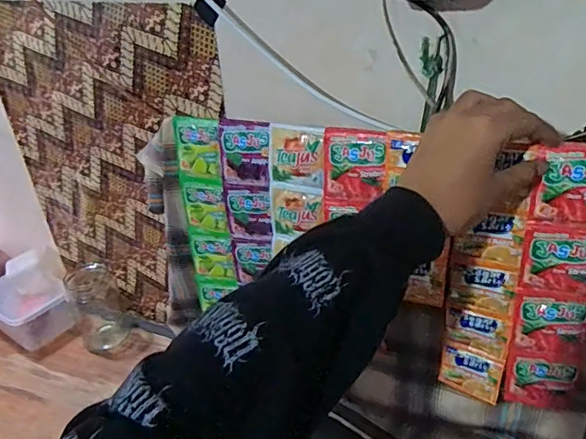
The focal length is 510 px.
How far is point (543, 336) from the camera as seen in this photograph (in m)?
0.533

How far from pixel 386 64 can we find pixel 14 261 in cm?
89.1

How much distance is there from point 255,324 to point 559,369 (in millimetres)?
381

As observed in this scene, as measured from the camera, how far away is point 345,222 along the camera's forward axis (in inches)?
15.67

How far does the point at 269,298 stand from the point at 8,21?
0.740 metres

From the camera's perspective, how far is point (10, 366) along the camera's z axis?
99.3 cm

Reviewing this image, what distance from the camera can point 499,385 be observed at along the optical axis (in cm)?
59.0

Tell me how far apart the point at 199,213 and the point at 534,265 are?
15.70 inches

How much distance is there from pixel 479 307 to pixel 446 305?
0.040 meters

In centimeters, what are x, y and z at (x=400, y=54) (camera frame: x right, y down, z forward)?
(12.1, -18.5, 58.0)

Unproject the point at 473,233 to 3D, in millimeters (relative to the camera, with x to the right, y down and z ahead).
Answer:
(184, 14, 518)

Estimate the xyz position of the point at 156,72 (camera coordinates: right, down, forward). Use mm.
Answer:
(-199, -214, 745)

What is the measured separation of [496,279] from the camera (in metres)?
0.530

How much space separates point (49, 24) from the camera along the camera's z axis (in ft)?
2.584

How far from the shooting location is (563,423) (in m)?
0.608

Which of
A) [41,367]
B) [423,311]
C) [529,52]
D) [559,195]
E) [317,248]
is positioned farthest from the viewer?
[41,367]

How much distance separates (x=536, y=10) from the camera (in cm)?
51.3

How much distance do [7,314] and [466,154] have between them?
99.7 cm

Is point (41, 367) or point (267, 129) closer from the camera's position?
point (267, 129)

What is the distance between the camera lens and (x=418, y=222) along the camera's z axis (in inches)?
15.20

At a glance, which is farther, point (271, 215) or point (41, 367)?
point (41, 367)

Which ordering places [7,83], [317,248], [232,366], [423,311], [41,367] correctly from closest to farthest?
[232,366]
[317,248]
[423,311]
[7,83]
[41,367]

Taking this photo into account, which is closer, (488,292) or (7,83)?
(488,292)
